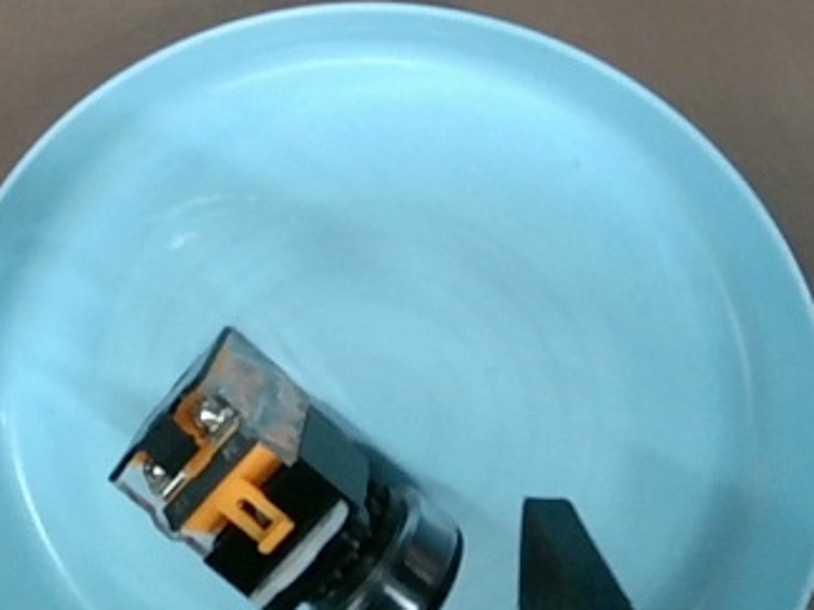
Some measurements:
Q1. what sideways move puts the gripper in line with the orange switch near (x=282, y=508)?
A1. 8 millimetres right.

Q2. Am I, at my fingertips, closer than 37 millimetres to the blue plate near (x=538, y=222)?
a) Yes b) No
A2. b

Q3. Would the orange switch near (x=282, y=508) remain out ahead of the end effector after it moves 10 millimetres forward?
a) Yes b) No
A3. a

